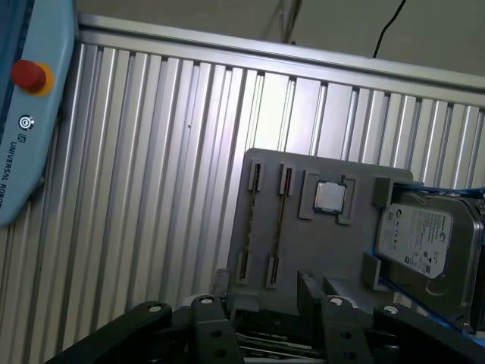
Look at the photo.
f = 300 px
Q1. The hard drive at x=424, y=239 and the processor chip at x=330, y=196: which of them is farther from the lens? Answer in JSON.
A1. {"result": "processor chip"}

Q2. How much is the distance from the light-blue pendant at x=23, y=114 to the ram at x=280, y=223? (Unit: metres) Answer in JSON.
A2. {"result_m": 0.32}

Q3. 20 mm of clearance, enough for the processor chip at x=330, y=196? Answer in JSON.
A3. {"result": false}

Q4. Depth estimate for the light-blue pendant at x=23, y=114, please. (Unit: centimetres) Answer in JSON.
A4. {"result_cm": 33}

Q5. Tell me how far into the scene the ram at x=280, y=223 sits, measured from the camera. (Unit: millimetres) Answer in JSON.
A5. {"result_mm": 360}

